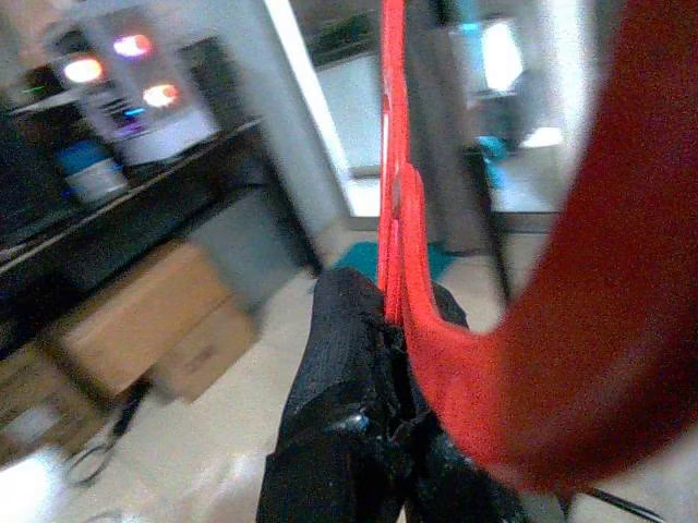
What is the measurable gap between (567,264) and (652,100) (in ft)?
0.054

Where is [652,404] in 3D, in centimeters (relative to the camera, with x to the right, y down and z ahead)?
(2.8, 1.4, 4.0)

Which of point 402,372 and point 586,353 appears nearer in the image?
point 586,353

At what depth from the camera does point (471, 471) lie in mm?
64

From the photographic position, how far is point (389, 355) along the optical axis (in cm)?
7.0

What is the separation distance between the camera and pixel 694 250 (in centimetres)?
3.8

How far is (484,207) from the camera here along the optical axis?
0.522 meters

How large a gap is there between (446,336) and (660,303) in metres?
0.027

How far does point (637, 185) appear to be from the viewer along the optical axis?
0.132 ft

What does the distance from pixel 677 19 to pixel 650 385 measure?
36 mm

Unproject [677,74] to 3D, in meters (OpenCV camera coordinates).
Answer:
(0.028, -0.015, 0.038)

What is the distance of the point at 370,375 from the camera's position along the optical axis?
66mm

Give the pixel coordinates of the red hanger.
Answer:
[398,196]

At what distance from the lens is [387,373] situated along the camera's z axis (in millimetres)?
67

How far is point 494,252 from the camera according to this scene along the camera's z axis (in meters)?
0.550

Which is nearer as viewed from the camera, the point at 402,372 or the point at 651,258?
the point at 651,258
